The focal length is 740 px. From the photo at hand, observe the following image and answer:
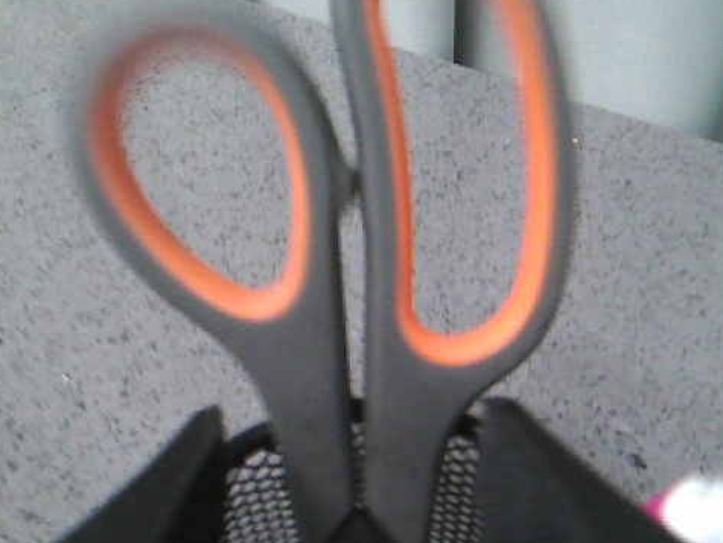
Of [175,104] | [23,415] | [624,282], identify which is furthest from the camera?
[175,104]

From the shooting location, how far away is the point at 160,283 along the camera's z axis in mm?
127

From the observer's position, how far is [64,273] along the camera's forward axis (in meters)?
0.303

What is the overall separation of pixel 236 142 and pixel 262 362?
247mm

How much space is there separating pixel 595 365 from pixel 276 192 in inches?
6.07

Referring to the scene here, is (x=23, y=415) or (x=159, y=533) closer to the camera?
(x=159, y=533)

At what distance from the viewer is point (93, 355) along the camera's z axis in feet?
0.897

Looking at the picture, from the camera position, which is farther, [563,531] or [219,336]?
[219,336]

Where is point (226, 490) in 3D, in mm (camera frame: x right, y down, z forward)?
(-22, 35, 120)

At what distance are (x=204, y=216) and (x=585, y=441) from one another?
0.179 m

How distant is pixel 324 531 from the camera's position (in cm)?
13.3

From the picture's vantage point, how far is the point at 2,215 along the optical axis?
0.329 metres

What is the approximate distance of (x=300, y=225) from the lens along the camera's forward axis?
12.5 cm

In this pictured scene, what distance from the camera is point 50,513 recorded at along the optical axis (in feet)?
0.763

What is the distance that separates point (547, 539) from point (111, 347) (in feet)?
0.706

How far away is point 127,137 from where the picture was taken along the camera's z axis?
0.363 meters

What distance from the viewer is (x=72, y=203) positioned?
0.332 metres

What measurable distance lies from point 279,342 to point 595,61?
278 mm

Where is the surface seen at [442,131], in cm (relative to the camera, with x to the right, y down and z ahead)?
(3.8, -6.7, 35.4)

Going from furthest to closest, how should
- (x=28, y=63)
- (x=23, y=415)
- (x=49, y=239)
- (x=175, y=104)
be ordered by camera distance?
(x=28, y=63)
(x=175, y=104)
(x=49, y=239)
(x=23, y=415)

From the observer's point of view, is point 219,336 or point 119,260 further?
point 119,260

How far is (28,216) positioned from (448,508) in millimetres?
252

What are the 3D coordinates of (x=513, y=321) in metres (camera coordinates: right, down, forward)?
(0.026, 0.009, 0.127)
